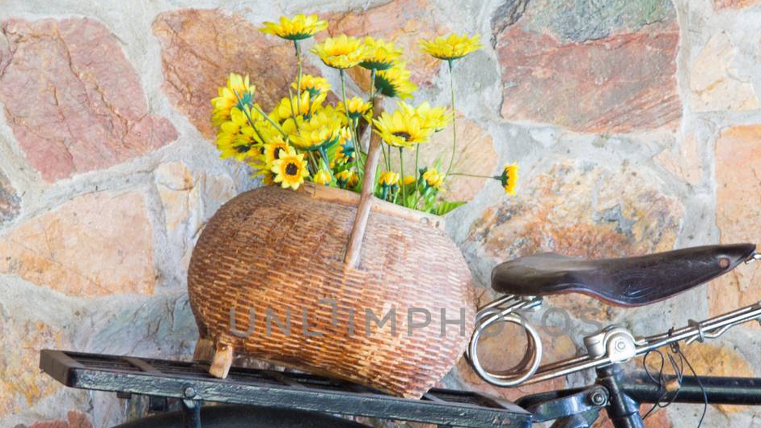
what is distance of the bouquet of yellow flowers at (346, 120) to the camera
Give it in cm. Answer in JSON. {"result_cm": 122.1}
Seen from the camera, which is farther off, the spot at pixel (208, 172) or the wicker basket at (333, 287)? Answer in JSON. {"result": "spot at pixel (208, 172)"}
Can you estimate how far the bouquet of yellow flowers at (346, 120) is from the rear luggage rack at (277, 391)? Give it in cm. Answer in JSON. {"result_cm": 27.8}
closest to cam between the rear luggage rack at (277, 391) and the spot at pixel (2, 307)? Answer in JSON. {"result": "rear luggage rack at (277, 391)"}
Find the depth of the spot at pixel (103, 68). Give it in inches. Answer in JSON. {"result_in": 51.5}
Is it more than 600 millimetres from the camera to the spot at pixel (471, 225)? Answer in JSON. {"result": true}
